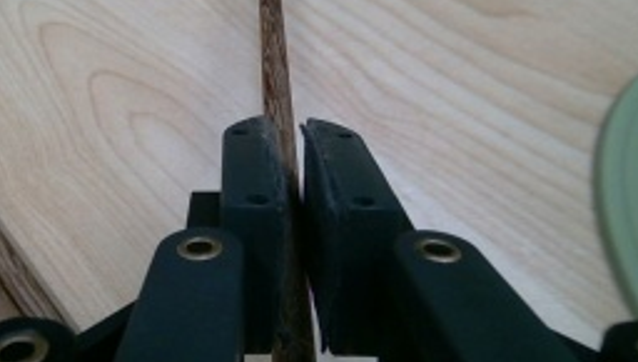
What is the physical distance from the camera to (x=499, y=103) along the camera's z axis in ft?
0.568

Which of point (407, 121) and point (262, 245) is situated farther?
point (407, 121)

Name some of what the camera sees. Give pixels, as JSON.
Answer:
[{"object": "chopstick", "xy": [272, 61]}]

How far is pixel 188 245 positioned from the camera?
0.236ft

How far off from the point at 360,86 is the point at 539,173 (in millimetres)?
56

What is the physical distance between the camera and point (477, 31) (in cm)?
18.9

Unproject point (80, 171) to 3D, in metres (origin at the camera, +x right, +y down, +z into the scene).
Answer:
(-0.066, -0.003, 0.143)

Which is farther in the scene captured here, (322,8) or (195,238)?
(322,8)

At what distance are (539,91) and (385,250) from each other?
4.74 inches

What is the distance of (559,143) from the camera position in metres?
0.168

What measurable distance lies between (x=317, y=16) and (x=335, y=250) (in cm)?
12.3

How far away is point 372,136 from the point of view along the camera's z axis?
0.161 meters

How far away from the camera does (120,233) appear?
13.6 cm

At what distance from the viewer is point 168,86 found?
16.1 centimetres

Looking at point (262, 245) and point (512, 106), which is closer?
point (262, 245)

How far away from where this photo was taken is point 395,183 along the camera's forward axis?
15.4cm

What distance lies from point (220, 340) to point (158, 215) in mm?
89

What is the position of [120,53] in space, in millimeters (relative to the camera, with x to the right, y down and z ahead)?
(-64, -41, 166)
